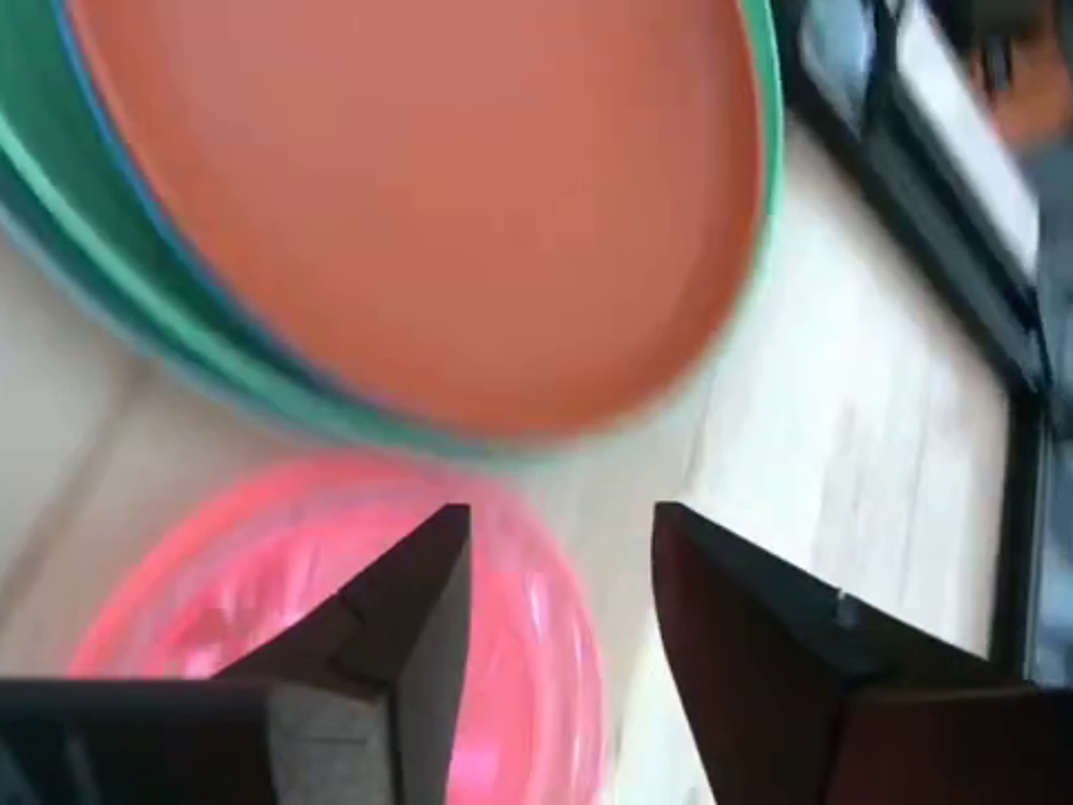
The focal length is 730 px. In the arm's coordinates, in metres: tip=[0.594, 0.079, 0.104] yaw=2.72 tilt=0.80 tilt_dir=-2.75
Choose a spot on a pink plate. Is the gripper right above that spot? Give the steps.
Pink plate: at (267, 586)
Spot straight below the gripper: (322, 535)
Gap right in the picture ≈ -0.012 m
Gap up in the picture ≈ -0.012 m
Picture right, in the arm's axes = (cos(yaw), sin(yaw)) = (cos(2.72), sin(2.72)) = (-0.912, 0.409)
Picture up, in the arm's axes = (-sin(yaw), cos(yaw)) = (-0.409, -0.912)
Move = gap right × picture right + gap up × picture up = -0.012 × (-0.912, 0.409) + (-0.012) × (-0.409, -0.912) = (0.016, 0.006) m
Target = tip + move = (0.594, 0.079) + (0.016, 0.006) = (0.610, 0.085) m
Distance to move = √(0.016² + 0.006²) = 0.017 m
Lined up (within 0.02 m)? 0.017 < 0.02, so yes
